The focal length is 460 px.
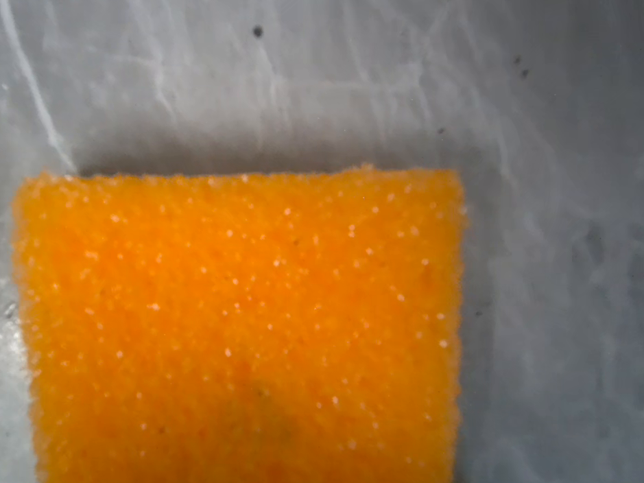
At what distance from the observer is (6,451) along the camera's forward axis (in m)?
0.087

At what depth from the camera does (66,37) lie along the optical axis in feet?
0.271

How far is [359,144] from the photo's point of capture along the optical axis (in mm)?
91

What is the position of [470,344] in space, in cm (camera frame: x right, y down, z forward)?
(2.9, 2.0, 9.7)

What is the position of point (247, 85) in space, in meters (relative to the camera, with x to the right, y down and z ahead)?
(-0.015, -0.027, 0.087)

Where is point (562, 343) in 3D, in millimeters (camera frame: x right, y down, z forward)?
(48, 20, 99)

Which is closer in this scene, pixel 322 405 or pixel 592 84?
pixel 322 405

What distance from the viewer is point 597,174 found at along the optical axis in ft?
0.316

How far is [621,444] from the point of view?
10.2 cm

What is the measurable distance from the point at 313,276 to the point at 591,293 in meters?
0.061

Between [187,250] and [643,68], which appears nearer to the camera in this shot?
[187,250]

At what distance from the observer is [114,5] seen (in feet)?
0.273

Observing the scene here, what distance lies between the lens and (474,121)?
0.093 m

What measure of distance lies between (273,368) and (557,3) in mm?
80

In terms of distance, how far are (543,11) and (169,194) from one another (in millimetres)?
75

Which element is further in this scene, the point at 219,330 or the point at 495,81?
the point at 495,81

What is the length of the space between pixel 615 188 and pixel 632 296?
21 mm

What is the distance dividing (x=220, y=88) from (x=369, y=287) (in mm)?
45

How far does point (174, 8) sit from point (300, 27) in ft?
0.077

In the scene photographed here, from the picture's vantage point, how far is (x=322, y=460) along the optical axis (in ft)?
0.240

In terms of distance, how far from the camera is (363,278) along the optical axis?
72 millimetres
